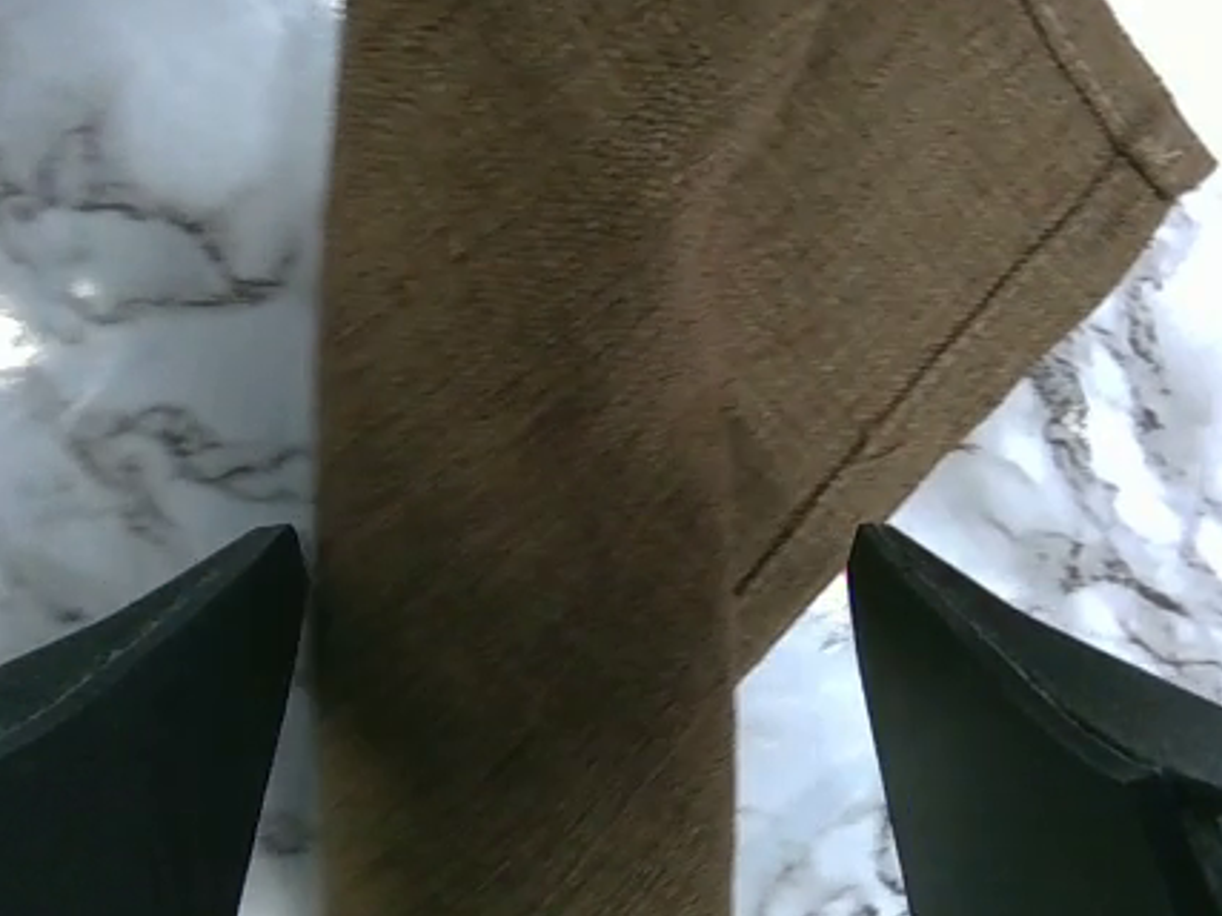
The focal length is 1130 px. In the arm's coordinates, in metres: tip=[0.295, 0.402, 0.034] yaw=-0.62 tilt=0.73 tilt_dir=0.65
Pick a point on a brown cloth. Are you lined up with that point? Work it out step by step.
Brown cloth: pixel (754, 273)
Where the gripper would land if lowered vertically: (571, 555)
Error right in the image ≈ 0.030 m
Error up in the image ≈ 0.036 m
Image right, in the arm's axes = (cos(yaw), sin(yaw)) = (cos(-0.62), sin(-0.62)) = (0.814, -0.581)
Image up, in the arm's axes = (-sin(yaw), cos(yaw)) = (0.581, 0.814)
Move = error right × image right + error up × image up = 0.030 × (0.814, -0.581) + 0.036 × (0.581, 0.814) = (0.045, 0.012) m
Goal = tip + move = (0.295, 0.402) + (0.045, 0.012) = (0.340, 0.414) m
Length of the move = √(0.045² + 0.012²) = 0.047 m
Lined up (within 0.02 m)? 0.047 ≥ 0.02, so no
